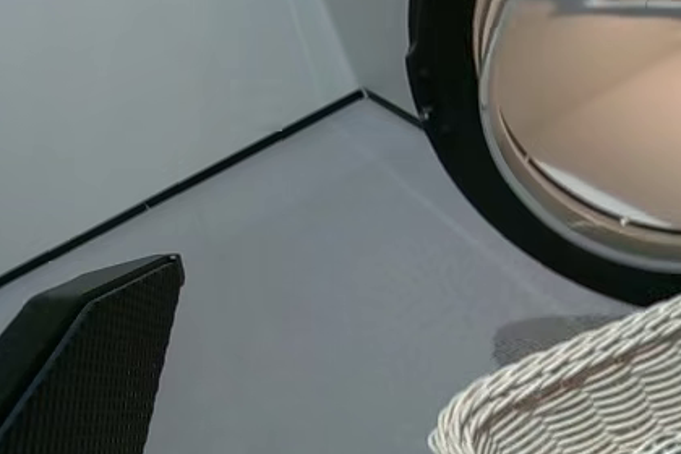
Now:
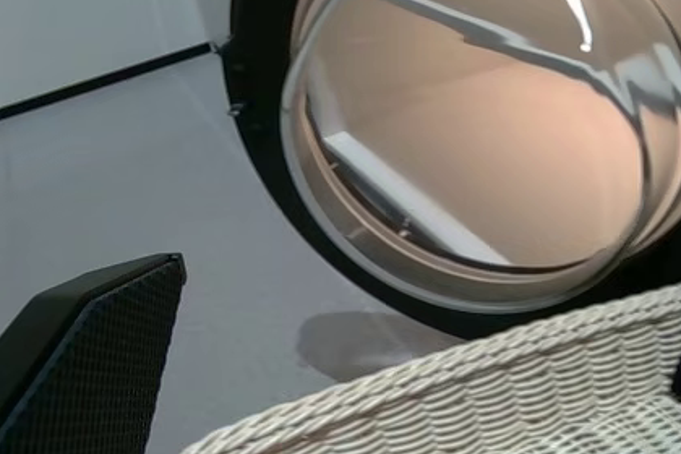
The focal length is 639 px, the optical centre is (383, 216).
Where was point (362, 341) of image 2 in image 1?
hidden
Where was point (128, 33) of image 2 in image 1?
[288, 93]
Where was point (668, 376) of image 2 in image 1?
out of view
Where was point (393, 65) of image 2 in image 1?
[582, 34]
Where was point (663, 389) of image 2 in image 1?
out of view
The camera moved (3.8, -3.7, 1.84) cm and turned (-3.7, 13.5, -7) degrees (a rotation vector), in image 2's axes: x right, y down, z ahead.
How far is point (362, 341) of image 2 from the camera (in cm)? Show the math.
Same point in image 1: hidden, so can't triangulate
Estimated depth: about 84.5 cm
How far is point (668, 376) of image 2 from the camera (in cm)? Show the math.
Same point in image 1: out of view, so can't triangulate
Estimated depth: about 36.5 cm
